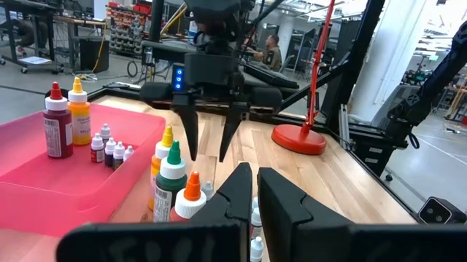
If this photo were rotated 90 degrees clockwise, would the small bottle near (190, 201) be above or below the red bottle near (57, 115)? Answer: below
With the camera held level facing north, which way from centre lies the yellow bottle near (78, 104), east or west? Answer: west
In image coordinates where y increases downward, which object has the smaller y value: the yellow bottle near (78, 104) or the small bottle near (190, 201)? Answer: the yellow bottle
If I'm facing the camera, should I look to my left or right of the yellow bottle near (78, 104) to find the small bottle near (190, 201)? Answer: left
